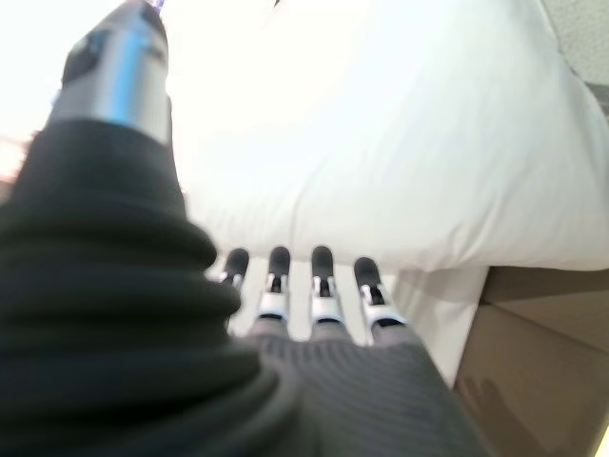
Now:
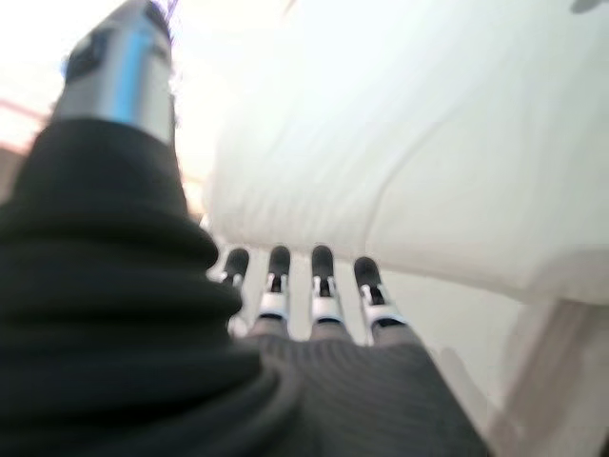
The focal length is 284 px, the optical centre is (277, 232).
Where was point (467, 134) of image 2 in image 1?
[346, 169]
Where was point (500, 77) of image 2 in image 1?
[363, 131]
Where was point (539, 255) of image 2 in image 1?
[380, 244]
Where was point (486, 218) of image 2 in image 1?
[355, 223]
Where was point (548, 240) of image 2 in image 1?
[384, 234]
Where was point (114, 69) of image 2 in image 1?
on the gripper
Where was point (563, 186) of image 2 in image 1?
[390, 201]
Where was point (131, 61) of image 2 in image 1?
on the gripper
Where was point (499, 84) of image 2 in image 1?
[362, 136]
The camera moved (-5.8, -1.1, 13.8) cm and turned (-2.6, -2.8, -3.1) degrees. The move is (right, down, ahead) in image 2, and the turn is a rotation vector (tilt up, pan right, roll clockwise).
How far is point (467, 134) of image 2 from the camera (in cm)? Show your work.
Same point in image 1: (346, 169)
Lens distortion: small
With the camera's turn undone = (346, 169) rotated by (2.6, 2.8, 3.1) degrees = (365, 159)
Shift in x = 365 - 467 = -102 px
Pixels from centre = 365 - 277 = 88 px
Depth = (focal length × move right - pixels from centre × move ahead) / shift = (284 × (-5.8) - 88 × 13.8) / (-102) = (-1647.2 - 1214.4) / (-102) = -2861.6 / (-102) = 28.1 cm
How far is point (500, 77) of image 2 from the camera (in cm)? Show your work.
Same point in image 1: (363, 131)
Lens distortion: small
With the camera's turn undone = (363, 131) rotated by (2.6, 2.8, 3.1) degrees = (386, 120)
Shift in x = 386 - 500 = -114 px
Pixels from centre = 386 - 277 = 109 px
Depth = (focal length × move right - pixels from centre × move ahead) / shift = (284 × (-5.8) - 109 × 13.8) / (-114) = (-1647.2 - 1504.2) / (-114) = -3151.4 / (-114) = 27.6 cm
